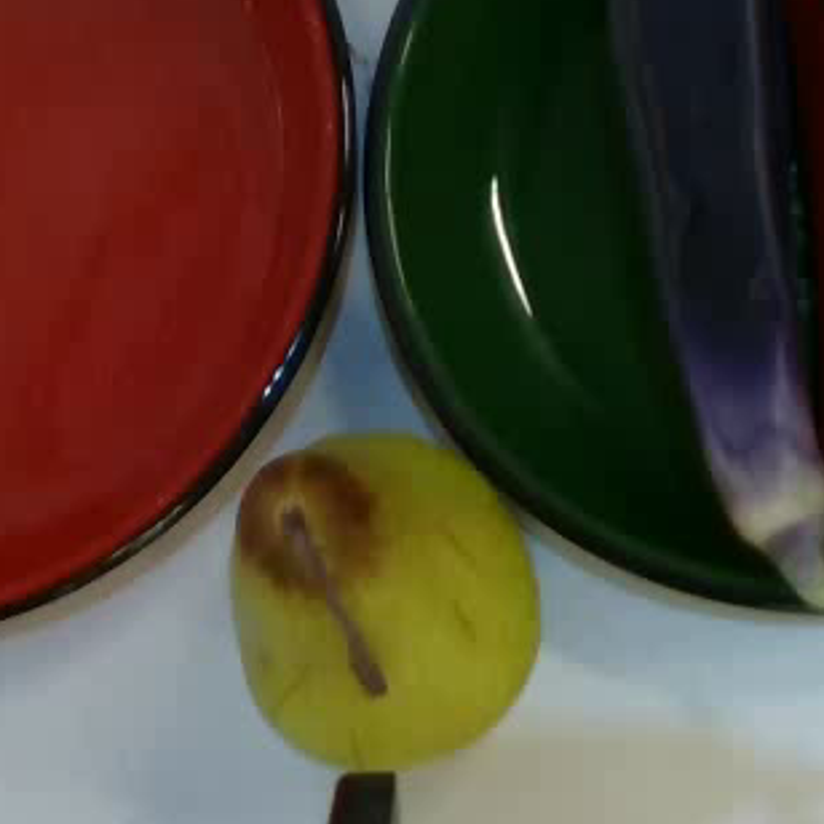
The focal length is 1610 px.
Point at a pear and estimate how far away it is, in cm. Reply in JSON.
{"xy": [381, 568], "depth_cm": 33.4}
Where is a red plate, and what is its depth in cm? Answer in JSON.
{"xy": [65, 108], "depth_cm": 45.1}
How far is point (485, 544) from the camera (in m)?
0.362
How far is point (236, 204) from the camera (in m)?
0.438
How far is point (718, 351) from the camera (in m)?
0.370
